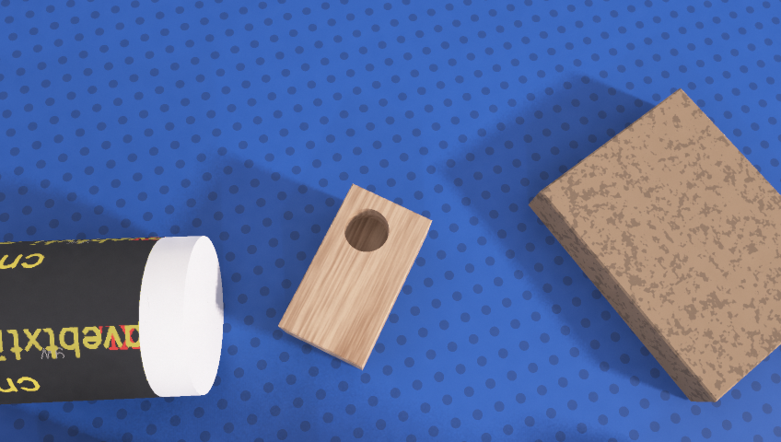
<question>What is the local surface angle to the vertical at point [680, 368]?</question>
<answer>about 0°</answer>
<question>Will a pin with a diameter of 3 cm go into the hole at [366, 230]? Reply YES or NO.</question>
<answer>NO</answer>
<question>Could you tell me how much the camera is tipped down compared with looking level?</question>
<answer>about 74°</answer>
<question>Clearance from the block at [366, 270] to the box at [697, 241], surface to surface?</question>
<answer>about 5 cm</answer>
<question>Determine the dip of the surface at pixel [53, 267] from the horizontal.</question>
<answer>about 30°</answer>
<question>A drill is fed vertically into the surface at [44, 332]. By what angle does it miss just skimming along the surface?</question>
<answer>about 73°</answer>
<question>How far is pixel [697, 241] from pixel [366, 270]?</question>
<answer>about 15 cm</answer>
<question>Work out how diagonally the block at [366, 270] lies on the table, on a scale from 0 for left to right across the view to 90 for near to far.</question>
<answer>about 65°</answer>
